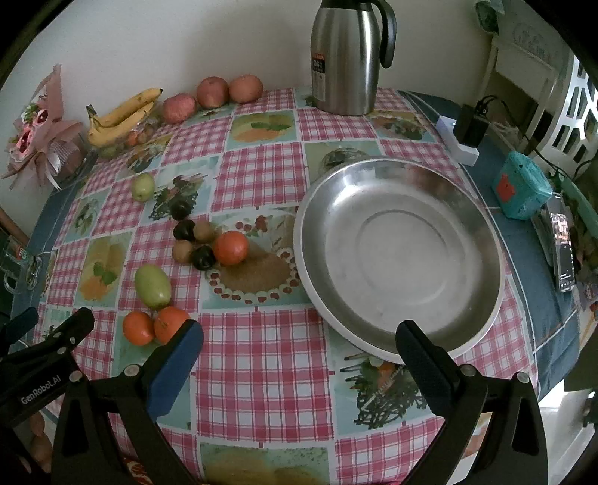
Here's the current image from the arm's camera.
**Question:** Give me the depth of the steel dish at (482,224). Report lengths in centimeters. No need to be exact. Tell me briefly.
**Answer:** Depth: 21 cm.

**Question:** Taking the spot at (354,371) as the closer one, how much farther is the spot at (140,172)? Report lengths in centimeters. No need to be exact. Answer in a sentence.
**Answer:** The spot at (140,172) is 15 cm farther back.

**Question:** Depth estimate for the spot at (400,105), please. Report lengths in centimeters. No need to be exact. Answer in a sentence.
**Answer:** It's about 38 cm away.

**Question:** how far between the steel dish at (482,224) and the spot at (140,172)
Report lengths in centimeters. No need to be exact. Tell me briefly.
**Answer:** Roughly 54 cm in a straight line.

**Question:** Depth reading at the spot at (463,416)? Report lengths in centimeters. No need to be exact. Tell me briefly.
**Answer:** About 4 cm from the camera.

**Question:** For the log: distance between the spot at (354,371) and the spot at (463,416)? Report lengths in centimeters. No need to be exact. Answer in a sentence.
**Answer:** It's about 15 cm.

**Question:** What's the depth to the spot at (403,163)? Report lengths in centimeters. No need to be exact. Tell me briefly.
**Answer:** Depth: 25 cm.

**Question:** Depth to the spot at (361,173), please. Report lengths in centimeters. No need to be exact. Tell me briefly.
**Answer:** Around 25 cm.

